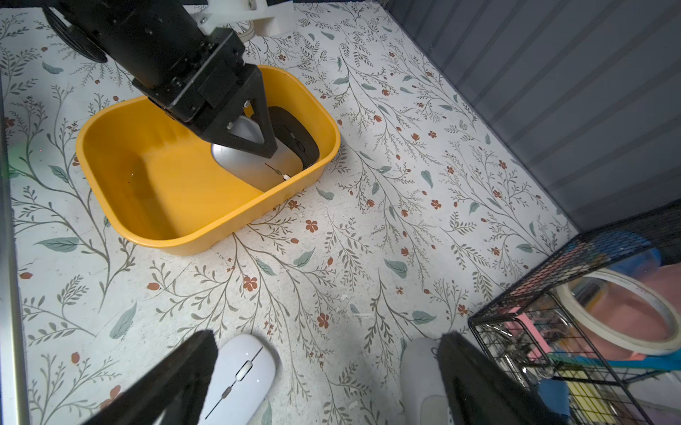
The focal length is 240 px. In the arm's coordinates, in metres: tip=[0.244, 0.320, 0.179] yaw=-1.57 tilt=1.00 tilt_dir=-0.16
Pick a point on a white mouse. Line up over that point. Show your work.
White mouse: pixel (239, 371)
Spot straight below the gripper: (290, 348)
Error right in the image ≈ -0.044 m
Error up in the image ≈ -0.017 m
Image right, in the arm's axes = (cos(yaw), sin(yaw)) = (cos(-1.57), sin(-1.57)) = (0.001, -1.000)
Image up, in the arm's axes = (-sin(yaw), cos(yaw)) = (1.000, 0.001)
Move = error right × image right + error up × image up = -0.044 × (0.001, -1.000) + (-0.017) × (1.000, 0.001) = (-0.017, 0.044) m
New position = tip + move = (0.244, 0.320) + (-0.017, 0.044) = (0.227, 0.364) m
Distance to move = √((-0.017)² + 0.044²) = 0.047 m
Lined up before moving (within 0.02 m)? 0.047 ≥ 0.02, so no
